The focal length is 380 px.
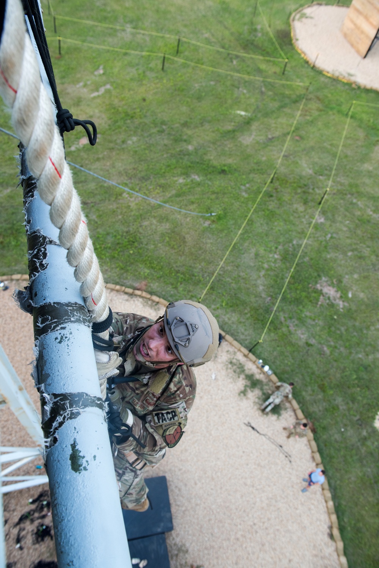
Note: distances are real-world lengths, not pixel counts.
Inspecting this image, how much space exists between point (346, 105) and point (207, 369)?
10584mm

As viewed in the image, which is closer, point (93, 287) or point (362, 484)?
point (93, 287)

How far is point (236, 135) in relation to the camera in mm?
11016

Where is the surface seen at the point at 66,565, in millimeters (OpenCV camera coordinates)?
(-276, 628, 847)

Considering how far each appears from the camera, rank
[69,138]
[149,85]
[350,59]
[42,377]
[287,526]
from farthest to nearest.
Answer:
[350,59] > [149,85] > [69,138] > [287,526] > [42,377]

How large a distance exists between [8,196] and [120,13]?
9.97 meters

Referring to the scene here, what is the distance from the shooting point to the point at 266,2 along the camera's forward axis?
16516 millimetres

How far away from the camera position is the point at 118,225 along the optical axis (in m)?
8.51

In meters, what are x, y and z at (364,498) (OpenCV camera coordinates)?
(2.83, 3.46, 6.12)

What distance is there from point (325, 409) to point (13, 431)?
5.35m

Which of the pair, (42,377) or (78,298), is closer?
(42,377)

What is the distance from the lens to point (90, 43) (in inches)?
505

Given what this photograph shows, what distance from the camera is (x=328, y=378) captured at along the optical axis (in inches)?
284

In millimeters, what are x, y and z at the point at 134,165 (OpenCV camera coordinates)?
(-1405, -3047, 9711)

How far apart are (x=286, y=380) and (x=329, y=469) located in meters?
1.58

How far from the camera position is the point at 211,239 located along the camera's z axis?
8.61 meters

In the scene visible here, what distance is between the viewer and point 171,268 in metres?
8.02

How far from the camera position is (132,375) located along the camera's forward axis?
3797 millimetres

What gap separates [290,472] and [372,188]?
788cm

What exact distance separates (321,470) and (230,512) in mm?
1588

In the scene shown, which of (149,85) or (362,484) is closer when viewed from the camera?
(362,484)

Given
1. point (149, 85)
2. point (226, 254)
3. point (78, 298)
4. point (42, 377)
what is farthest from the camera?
point (149, 85)

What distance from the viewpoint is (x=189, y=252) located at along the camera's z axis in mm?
8328
